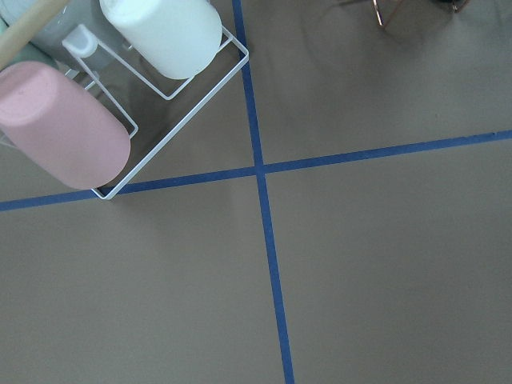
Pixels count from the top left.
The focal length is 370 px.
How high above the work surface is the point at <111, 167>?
8 cm
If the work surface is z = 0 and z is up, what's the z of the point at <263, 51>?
0 cm
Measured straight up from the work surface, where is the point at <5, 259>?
0 cm
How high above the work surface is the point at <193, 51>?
11 cm
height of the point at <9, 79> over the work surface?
15 cm
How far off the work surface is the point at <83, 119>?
13 cm
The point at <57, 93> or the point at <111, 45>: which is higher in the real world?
the point at <57, 93>
